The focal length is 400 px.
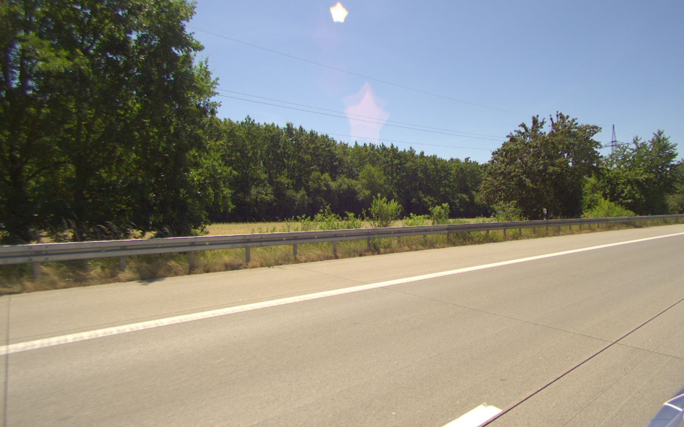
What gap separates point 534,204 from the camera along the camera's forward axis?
28158 mm

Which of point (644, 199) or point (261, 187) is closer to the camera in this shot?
point (644, 199)

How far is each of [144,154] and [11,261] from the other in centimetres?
823

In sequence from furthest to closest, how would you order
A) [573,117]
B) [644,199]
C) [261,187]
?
[261,187]
[644,199]
[573,117]

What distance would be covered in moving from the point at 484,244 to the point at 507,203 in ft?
50.5

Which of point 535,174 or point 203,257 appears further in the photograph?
point 535,174

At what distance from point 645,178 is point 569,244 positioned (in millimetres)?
35138

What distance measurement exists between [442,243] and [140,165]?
11.1 m

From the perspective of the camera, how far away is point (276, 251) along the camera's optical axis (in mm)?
10830

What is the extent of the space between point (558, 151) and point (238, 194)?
52.5 metres

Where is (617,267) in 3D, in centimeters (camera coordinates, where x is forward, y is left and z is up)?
(898, -622, -118)

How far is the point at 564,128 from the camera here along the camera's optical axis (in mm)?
29204

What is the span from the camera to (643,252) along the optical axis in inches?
462

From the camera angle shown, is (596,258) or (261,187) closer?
(596,258)

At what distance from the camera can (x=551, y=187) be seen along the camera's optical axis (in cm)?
2885

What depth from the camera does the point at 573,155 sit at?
30.4 metres

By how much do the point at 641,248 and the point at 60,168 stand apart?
1994 centimetres

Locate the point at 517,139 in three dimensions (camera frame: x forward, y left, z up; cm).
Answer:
(3068, -1357, 550)

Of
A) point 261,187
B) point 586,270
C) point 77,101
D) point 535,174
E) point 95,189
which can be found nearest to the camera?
point 586,270

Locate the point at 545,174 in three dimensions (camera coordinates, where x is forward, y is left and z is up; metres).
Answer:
(27.90, -14.31, 2.60)

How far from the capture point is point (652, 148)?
139 feet

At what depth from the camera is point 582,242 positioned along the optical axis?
14493 mm

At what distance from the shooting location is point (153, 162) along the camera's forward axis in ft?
48.6
